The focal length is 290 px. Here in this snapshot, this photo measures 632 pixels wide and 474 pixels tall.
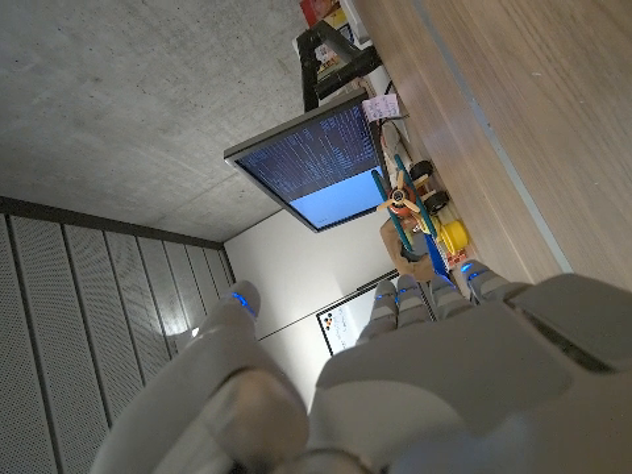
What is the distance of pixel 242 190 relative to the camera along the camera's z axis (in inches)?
82.39

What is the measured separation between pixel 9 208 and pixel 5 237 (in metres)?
0.138

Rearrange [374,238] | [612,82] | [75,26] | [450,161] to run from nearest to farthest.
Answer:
[612,82] → [450,161] → [75,26] → [374,238]

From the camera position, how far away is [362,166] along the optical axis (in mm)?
901

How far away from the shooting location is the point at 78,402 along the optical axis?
126.7 cm

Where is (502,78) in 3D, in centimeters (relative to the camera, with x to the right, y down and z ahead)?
(16.0, -12.4, 23.8)

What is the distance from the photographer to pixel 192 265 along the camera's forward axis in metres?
2.252

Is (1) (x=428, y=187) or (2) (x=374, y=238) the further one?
(2) (x=374, y=238)

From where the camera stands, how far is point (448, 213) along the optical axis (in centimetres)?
80.7

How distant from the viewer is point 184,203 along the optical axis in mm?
1967

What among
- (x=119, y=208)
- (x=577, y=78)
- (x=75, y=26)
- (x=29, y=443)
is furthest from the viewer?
(x=119, y=208)

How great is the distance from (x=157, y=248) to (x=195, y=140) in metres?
0.833

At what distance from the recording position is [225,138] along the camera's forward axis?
1599 millimetres

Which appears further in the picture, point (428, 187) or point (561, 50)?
point (428, 187)

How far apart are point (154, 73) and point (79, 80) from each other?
22.5 cm

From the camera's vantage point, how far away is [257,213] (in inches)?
98.56

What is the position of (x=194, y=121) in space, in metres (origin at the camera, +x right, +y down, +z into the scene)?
(-0.540, -0.477, 1.428)

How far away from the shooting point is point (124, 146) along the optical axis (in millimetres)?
1413

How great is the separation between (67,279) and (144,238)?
0.536m

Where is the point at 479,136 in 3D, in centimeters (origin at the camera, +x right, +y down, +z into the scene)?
(19.1, -10.7, 32.4)

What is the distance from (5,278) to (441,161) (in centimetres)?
163.9

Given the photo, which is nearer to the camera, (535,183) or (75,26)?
(535,183)

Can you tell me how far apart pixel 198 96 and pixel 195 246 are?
1.293m
